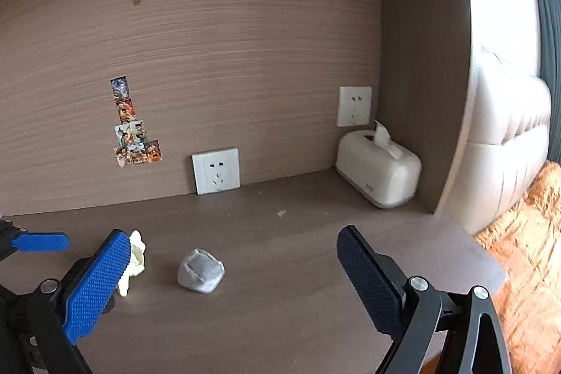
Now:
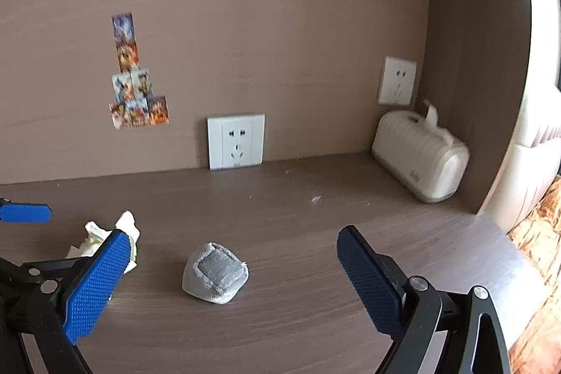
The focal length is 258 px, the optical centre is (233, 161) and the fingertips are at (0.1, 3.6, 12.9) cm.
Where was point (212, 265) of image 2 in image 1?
[197, 263]
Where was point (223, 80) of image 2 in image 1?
[202, 124]
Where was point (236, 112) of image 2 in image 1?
[215, 148]
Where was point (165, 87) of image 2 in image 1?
[157, 133]
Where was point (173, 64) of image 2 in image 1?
[161, 115]
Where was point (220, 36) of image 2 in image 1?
[197, 89]
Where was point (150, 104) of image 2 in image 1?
[146, 146]
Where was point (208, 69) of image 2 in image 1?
[189, 117]
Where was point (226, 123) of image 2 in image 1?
[207, 157]
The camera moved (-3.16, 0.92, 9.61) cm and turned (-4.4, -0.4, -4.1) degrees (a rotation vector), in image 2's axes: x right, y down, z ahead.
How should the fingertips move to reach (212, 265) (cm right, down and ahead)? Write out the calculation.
In image 1: (197, 263)
Lens distortion: too large to triangulate
Estimated depth ≈ 20.6 cm
Right of the camera ≈ -1.8 cm
Down from the camera ≈ 8.8 cm
Offset = (right, down, depth) - fingertips = (-1.8, 8.8, 20.6) - (0.1, 3.6, 12.9) = (-1.9, 5.2, 7.7) cm
Between the fingers? no
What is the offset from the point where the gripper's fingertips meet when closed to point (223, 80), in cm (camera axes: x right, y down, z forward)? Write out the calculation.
In image 1: (202, 124)
Lens distortion: too large to triangulate
Estimated depth ≈ 34.3 cm
Right of the camera ≈ -1.4 cm
Down from the camera ≈ -11.1 cm
Offset = (right, down, depth) - fingertips = (-1.4, -11.1, 34.3) - (0.1, 3.6, 12.9) = (-1.5, -14.7, 21.4) cm
Between the fingers? no
